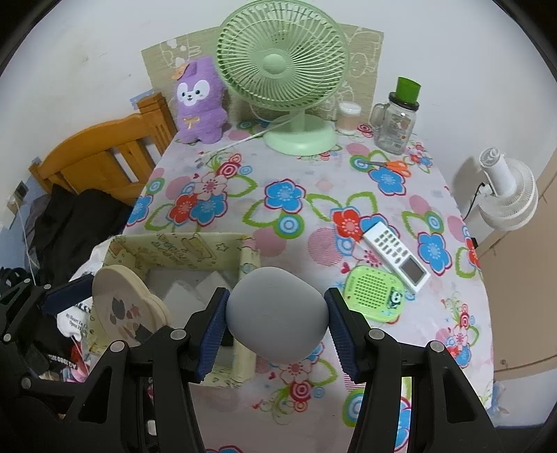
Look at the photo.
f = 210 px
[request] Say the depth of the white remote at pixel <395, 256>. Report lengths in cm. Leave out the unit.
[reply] 28.1
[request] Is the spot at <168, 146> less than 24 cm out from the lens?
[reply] Nope
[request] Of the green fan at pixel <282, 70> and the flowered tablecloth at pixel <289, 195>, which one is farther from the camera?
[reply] flowered tablecloth
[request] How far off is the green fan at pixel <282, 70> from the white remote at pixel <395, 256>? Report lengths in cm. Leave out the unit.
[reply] 32.1
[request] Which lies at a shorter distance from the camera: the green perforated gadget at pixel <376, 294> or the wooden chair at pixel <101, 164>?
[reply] green perforated gadget
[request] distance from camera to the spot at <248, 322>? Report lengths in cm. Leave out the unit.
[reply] 10.2
